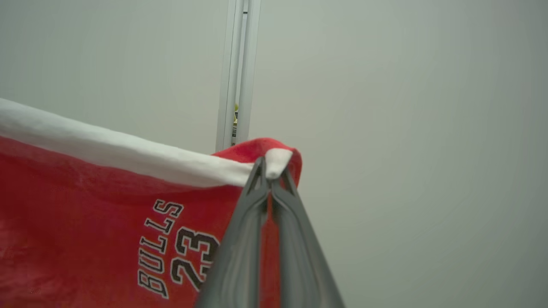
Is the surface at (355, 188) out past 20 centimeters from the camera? Yes.
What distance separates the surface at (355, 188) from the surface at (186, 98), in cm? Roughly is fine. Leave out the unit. 48
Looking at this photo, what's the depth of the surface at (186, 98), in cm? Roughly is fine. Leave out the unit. 54
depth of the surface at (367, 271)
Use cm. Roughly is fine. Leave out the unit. 50
